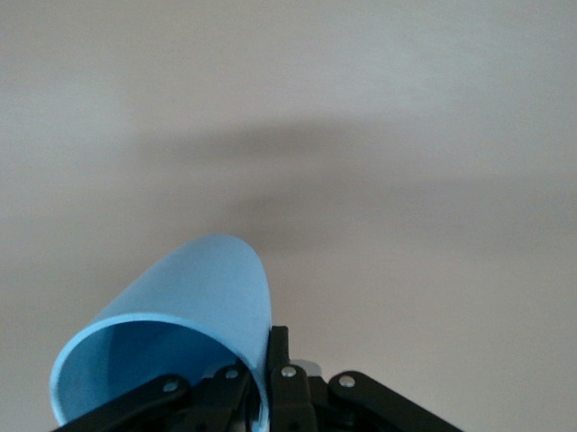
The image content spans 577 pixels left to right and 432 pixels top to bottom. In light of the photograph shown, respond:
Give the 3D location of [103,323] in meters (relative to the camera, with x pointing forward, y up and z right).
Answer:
(0.116, -0.036, -0.063)

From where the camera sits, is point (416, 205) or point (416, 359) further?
point (416, 359)

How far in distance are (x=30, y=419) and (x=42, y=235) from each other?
322 millimetres

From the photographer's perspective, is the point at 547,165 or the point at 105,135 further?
the point at 105,135

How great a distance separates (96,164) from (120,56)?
0.118 m

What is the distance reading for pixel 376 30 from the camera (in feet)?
1.006

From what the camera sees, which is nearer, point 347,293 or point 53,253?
point 347,293

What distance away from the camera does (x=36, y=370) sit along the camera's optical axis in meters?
0.495

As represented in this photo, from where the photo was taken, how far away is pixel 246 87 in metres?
0.336

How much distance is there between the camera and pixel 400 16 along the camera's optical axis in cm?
30.1

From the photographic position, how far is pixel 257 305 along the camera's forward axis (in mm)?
154

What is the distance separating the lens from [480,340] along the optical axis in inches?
15.34

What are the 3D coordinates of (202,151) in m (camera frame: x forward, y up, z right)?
(0.362, 0.068, -0.092)

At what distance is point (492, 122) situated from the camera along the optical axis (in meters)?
0.318

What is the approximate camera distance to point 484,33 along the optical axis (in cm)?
29.7

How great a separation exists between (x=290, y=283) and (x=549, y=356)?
0.982 ft

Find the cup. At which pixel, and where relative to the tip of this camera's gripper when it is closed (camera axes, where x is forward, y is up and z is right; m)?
(194,297), offset (-0.035, 0.030, -0.025)

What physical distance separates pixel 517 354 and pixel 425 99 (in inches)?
11.91
